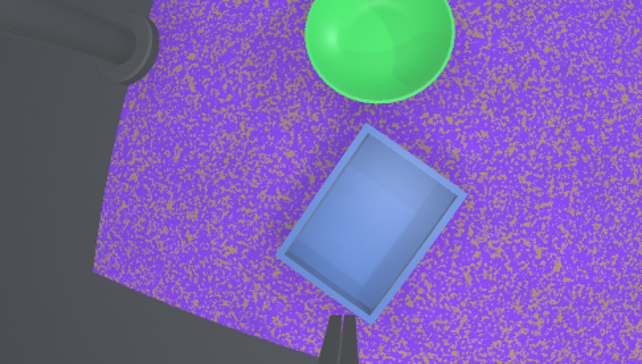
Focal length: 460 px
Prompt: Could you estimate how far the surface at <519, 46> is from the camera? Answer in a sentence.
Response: It's roughly 17.3 inches from the lens.

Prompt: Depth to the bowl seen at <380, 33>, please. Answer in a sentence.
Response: Its depth is about 18.2 inches.

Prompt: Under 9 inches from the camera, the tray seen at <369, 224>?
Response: no

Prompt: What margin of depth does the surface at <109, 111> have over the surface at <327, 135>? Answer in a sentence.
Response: That's about 34.9 inches.

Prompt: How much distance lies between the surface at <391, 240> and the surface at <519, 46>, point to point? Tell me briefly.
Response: Best guess: 9.6 inches.

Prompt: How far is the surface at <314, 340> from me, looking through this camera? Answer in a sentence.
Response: It's roughly 19.2 inches from the lens.

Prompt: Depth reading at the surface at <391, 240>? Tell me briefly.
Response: Roughly 18.4 inches from the viewpoint.

